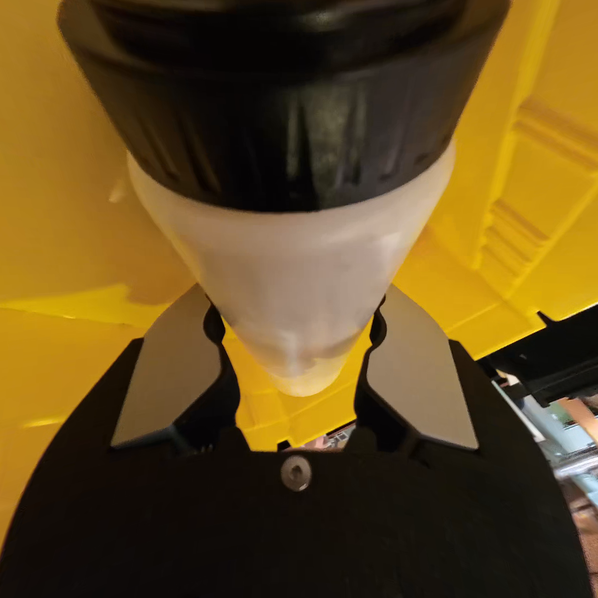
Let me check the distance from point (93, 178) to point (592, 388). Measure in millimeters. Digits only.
1686
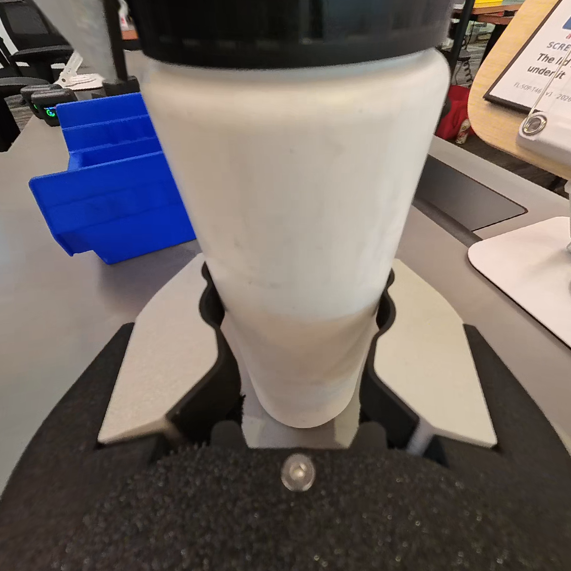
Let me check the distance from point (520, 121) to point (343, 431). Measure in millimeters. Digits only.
236
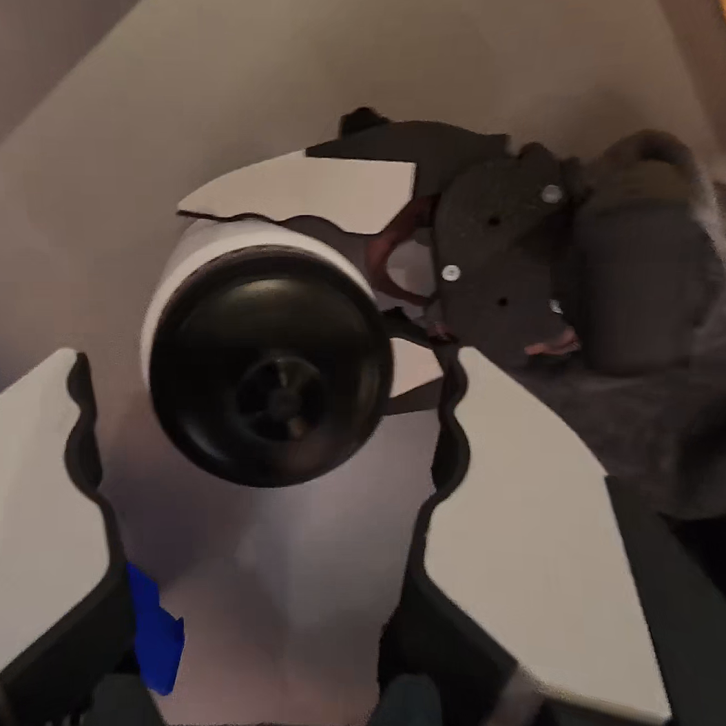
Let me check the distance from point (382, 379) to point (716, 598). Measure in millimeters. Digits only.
88
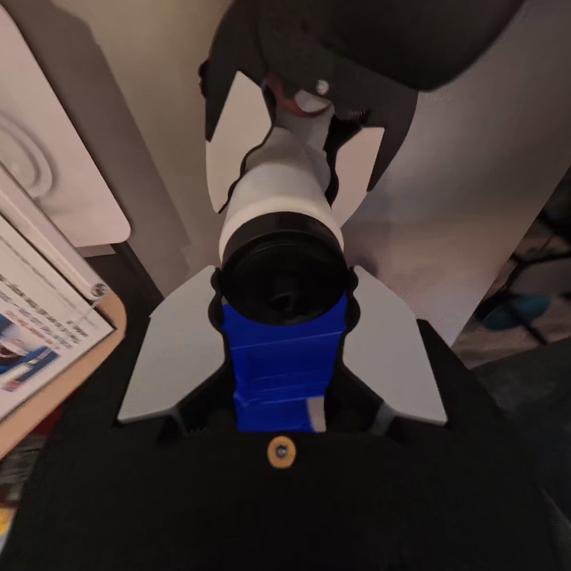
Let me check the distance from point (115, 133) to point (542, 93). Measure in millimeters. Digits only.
436
